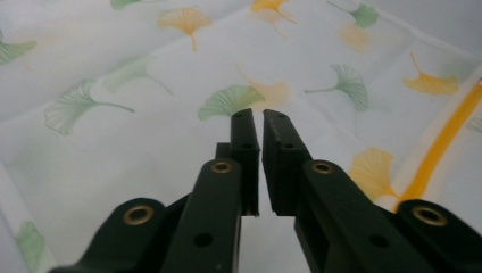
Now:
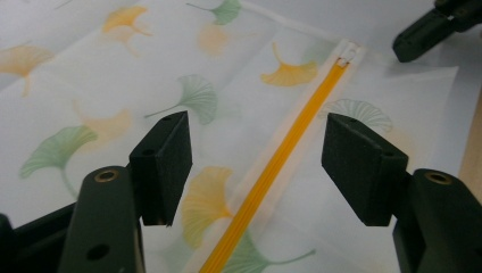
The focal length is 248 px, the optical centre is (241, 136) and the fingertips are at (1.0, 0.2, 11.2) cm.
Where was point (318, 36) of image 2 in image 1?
[456, 55]
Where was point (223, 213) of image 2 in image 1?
[388, 191]
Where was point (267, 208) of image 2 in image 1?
[430, 197]
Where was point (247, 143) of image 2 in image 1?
[401, 136]
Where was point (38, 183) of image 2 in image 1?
[215, 127]
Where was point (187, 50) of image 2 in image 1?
[333, 43]
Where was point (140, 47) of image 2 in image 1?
[288, 31]
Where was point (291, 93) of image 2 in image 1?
[435, 101]
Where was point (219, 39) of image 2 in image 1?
[361, 39]
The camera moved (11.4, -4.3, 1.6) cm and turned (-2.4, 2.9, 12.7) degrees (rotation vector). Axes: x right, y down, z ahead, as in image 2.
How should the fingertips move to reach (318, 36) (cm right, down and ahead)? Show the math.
In image 1: (456, 55)
Lens distortion: small
With the camera's turn undone = (456, 55) rotated by (2.4, -2.9, -12.7) degrees = (415, 4)
Shift in x = 415 - 318 = 97 px
Pixels from centre = 415 - 241 = 174 px
Depth = (focal length * move right - pixels from centre * move ahead) / shift = (248 * 11.4 - 174 * 1.6) / 97 = (2827.2 - 278.4) / 97 = 2548.8 / 97 = 26.3 cm
Right of the camera ~ 8.3 cm
Down from the camera ~ -10.7 cm
From the fingertips = (right, down, depth) - fingertips = (8.3, -10.7, 26.3) - (1.0, 0.2, 11.2) = (7.3, -10.9, 15.1) cm
Between the fingers? no
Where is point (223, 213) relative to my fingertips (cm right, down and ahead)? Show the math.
In image 1: (388, 191)
Lens distortion: small
With the camera's turn undone = (388, 191) rotated by (2.4, -2.9, -12.7) degrees = (378, 148)
Shift in x = 378 - 223 = 155 px
Pixels from centre = 378 - 241 = 137 px
Depth = (focal length * move right - pixels from centre * move ahead) / shift = (248 * 11.4 - 137 * 1.6) / 155 = (2827.2 - 219.2) / 155 = 2608 / 155 = 16.8 cm
Right of the camera = (x - centre x) * depth / focal length = (223 - 241) * 16.8 / 248 = -1.2 cm
Down from the camera = (y - centre y) * depth / focal length = (213 - 136) * 16.8 / 248 = 5.2 cm
From the fingertips = (right, down, depth) - fingertips = (-1.2, 5.2, 16.8) - (1.0, 0.2, 11.2) = (-2.2, 5.0, 5.6) cm
Between the fingers? no
